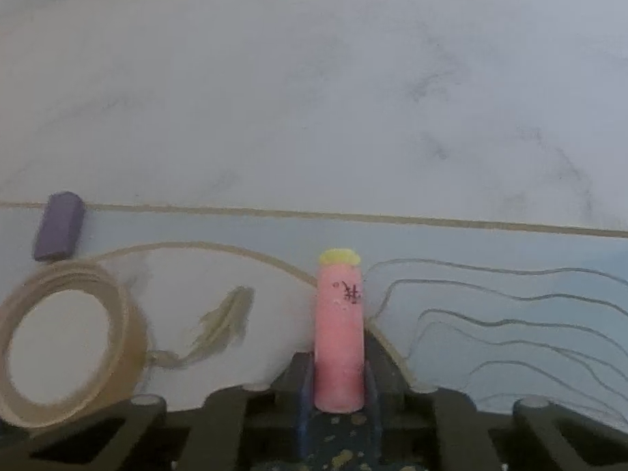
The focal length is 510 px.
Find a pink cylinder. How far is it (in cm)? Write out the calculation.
Location: (338, 316)
Opposite edges: (315, 331), (363, 331)
Span in pixels = 363 − 315 = 48 px
Actual span ≈ 1.4 cm
Distance = focal length × actual span ÷ span in pixels = 510 × 1.4 ÷ 48 = 14.9 cm
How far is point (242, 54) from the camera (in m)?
0.320
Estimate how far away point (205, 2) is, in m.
0.382
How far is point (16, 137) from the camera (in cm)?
31.4
